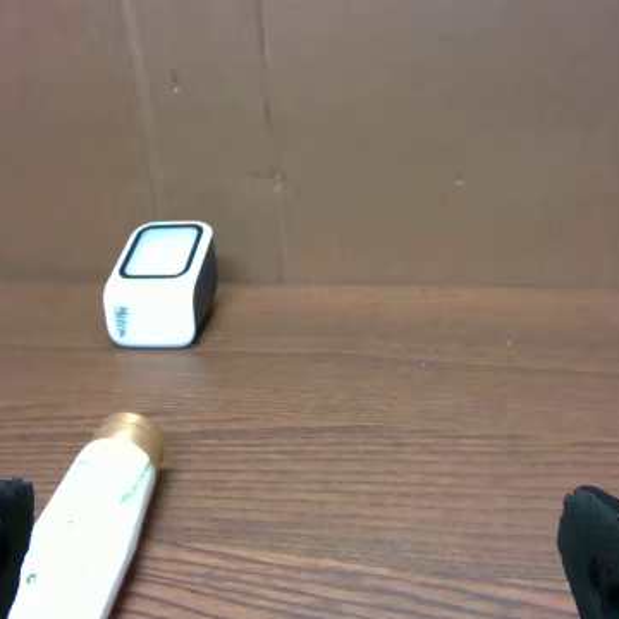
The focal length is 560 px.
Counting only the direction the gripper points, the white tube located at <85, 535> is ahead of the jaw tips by 142 mm.
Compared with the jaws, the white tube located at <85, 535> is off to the left.
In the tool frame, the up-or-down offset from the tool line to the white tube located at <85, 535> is 158 mm down.
